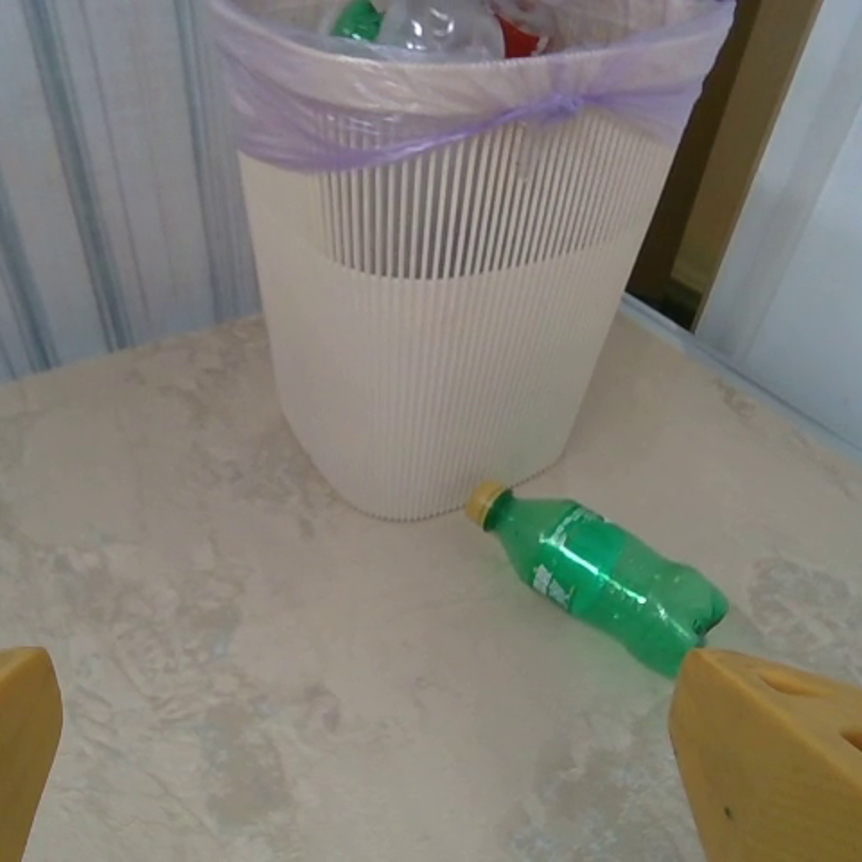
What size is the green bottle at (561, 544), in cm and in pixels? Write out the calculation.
True size ≈ 15.5 cm
Endpoints: (478, 488), (705, 641)
Size in the image = sqrt((705 - 478)^2 + (641 - 488)^2) = 274 px
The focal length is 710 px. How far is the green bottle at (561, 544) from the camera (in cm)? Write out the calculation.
Depth = focal length * true size / size in the image = 710 * 15.5 / 274 = 40.2 cm
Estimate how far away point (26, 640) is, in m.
0.424
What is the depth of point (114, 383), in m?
0.616
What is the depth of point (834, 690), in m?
0.078
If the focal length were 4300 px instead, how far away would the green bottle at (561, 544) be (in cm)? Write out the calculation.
Depth = focal length * true size / size in the image = 4300 * 15.5 / 274 = 243.2 cm
